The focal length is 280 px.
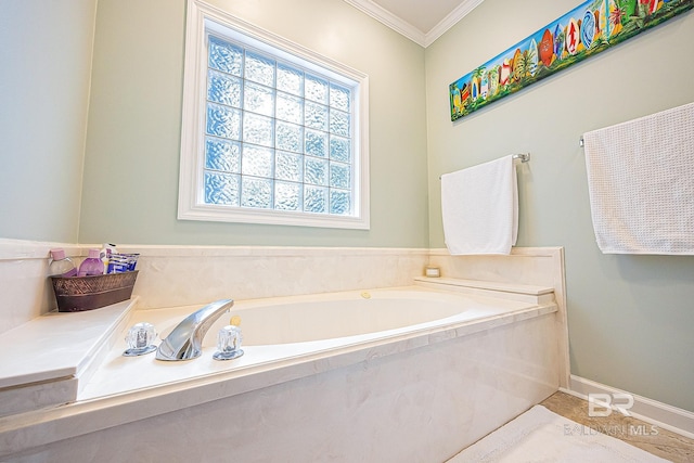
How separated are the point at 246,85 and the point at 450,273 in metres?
1.99

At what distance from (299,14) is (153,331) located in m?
2.08

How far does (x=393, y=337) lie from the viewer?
920 millimetres

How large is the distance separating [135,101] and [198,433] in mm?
1521

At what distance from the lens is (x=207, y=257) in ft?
4.89

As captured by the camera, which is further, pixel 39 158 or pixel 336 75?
pixel 336 75

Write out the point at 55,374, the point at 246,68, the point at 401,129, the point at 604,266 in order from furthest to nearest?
1. the point at 401,129
2. the point at 246,68
3. the point at 604,266
4. the point at 55,374

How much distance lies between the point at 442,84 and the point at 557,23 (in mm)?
844

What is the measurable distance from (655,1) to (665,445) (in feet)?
6.25

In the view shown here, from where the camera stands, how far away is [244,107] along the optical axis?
5.79 feet

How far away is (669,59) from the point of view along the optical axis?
1242 millimetres

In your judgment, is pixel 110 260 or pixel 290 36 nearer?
pixel 110 260

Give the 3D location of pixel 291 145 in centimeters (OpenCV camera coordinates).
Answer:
(-38, -59, 191)

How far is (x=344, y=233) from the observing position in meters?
1.98

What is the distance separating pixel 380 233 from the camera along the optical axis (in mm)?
2143

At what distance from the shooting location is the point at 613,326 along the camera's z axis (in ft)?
4.54

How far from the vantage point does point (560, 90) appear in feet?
5.28

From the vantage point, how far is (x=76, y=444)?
51cm

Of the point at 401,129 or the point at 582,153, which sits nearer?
the point at 582,153

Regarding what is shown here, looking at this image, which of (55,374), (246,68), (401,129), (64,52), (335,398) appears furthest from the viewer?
(401,129)

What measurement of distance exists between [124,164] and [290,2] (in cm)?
147

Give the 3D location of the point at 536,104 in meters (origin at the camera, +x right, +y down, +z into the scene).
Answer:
(1.17, -0.78, 1.72)

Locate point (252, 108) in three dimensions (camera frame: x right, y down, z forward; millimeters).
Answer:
(-612, -790, 1793)
